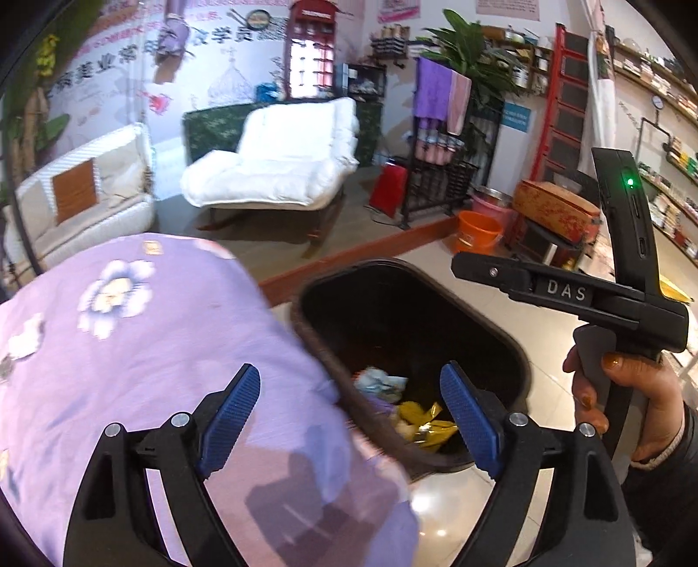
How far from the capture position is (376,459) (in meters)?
0.199

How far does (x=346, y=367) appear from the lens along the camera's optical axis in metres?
0.518

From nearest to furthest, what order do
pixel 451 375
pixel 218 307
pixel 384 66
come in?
1. pixel 451 375
2. pixel 218 307
3. pixel 384 66

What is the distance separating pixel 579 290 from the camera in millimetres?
92

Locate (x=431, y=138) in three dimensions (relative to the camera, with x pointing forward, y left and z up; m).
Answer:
(1.244, -0.442, 0.845)

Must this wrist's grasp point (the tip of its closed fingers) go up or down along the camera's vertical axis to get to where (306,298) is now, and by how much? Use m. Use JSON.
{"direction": "up", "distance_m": 0.027}

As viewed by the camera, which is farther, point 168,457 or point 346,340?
point 346,340

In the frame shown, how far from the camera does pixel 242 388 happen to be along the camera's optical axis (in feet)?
0.302

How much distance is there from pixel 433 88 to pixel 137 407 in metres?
1.518

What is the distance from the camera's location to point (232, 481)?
0.410 ft

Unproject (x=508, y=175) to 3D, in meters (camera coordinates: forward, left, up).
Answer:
(1.703, -1.249, 0.932)

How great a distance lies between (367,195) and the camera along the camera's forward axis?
75.27 inches

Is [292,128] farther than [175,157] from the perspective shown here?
No

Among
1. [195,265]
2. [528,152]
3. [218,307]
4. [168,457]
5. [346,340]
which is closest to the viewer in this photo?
[168,457]

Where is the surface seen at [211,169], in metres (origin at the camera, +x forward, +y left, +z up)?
(1.068, 0.670, 0.593)

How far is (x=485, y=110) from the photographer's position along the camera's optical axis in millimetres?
1450

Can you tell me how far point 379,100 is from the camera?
7.589ft

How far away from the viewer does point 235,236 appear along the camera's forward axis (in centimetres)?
133.5

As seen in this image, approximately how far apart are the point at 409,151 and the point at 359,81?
5.495ft

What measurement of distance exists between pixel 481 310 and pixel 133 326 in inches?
53.18

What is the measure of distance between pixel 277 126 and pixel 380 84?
154.0cm

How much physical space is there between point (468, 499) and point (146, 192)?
5.924 ft

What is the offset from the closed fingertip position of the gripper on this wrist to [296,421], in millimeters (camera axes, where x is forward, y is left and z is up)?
(35, 37, -53)

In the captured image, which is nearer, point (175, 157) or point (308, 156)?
point (308, 156)

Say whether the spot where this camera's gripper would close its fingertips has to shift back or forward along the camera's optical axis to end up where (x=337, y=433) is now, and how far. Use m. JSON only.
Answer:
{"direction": "forward", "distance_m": 0.050}

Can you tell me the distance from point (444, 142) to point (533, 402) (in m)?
1.423

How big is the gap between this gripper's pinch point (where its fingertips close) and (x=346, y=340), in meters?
0.338
